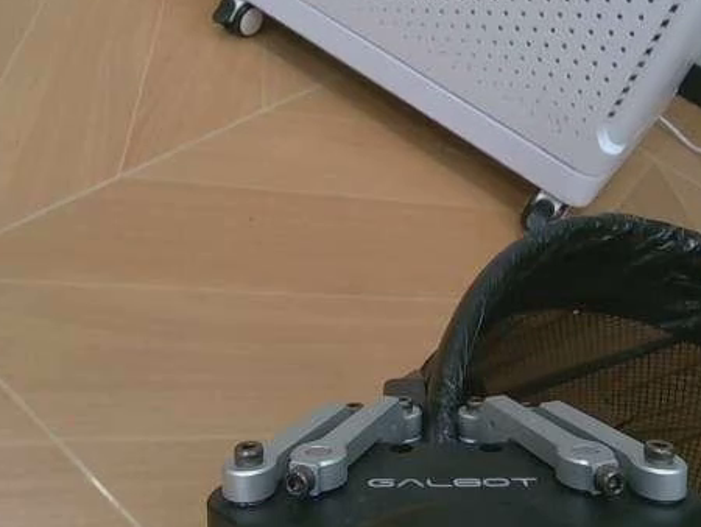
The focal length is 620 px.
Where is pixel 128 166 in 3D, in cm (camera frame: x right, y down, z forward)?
(-22.9, -10.1, 65.4)

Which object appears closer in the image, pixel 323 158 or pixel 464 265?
pixel 464 265

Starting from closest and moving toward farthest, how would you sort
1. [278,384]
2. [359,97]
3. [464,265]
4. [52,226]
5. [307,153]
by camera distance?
1. [278,384]
2. [52,226]
3. [464,265]
4. [307,153]
5. [359,97]

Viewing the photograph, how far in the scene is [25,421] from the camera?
46.4 cm

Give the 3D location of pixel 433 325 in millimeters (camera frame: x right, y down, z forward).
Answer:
(81, 59, 590)

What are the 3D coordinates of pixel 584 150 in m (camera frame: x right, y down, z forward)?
(0.243, -0.117, 0.618)

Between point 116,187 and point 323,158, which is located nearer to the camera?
point 116,187

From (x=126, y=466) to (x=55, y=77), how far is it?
482 mm

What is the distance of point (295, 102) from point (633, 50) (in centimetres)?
41.2

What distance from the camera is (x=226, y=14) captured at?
32.70 inches

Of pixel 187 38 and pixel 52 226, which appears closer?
pixel 52 226

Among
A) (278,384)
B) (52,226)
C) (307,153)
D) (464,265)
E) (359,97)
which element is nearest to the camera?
(278,384)

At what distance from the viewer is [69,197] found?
610mm

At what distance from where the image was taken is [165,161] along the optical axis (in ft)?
2.193

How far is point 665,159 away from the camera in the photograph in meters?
0.873

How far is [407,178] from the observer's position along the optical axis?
72.9 centimetres

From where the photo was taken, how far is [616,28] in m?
0.535

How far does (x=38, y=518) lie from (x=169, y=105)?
46.7 centimetres

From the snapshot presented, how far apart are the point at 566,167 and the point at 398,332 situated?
0.257 metres

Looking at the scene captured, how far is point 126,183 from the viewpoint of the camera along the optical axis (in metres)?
0.637

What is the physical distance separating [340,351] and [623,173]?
0.518 meters

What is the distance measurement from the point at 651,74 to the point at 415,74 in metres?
0.266

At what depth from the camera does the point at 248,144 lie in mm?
714
